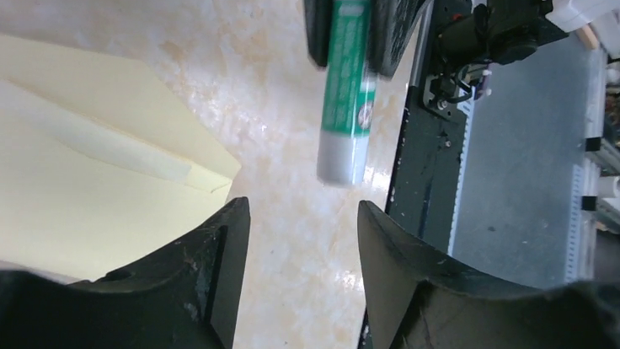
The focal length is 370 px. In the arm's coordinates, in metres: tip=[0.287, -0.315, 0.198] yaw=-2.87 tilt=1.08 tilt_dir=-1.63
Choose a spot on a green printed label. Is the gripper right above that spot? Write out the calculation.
Green printed label: pixel (350, 87)
Spot straight below the gripper: (189, 207)
Offset right in the picture ≈ 0.003 m
Offset up in the picture ≈ 0.043 m
Picture right, in the arm's axes = (cos(yaw), sin(yaw)) = (cos(-2.87), sin(-2.87)) = (-0.963, -0.268)
Picture up, in the arm's axes = (-sin(yaw), cos(yaw)) = (0.268, -0.963)
Move = offset right × picture right + offset up × picture up = 0.003 × (-0.963, -0.268) + 0.043 × (0.268, -0.963) = (0.009, -0.042) m
Goal = tip + move = (0.287, -0.315) + (0.009, -0.042) = (0.296, -0.357) m
Distance to move = √(0.009² + (-0.042)²) = 0.043 m
Lined up (within 0.02 m)? 0.043 ≥ 0.02, so no
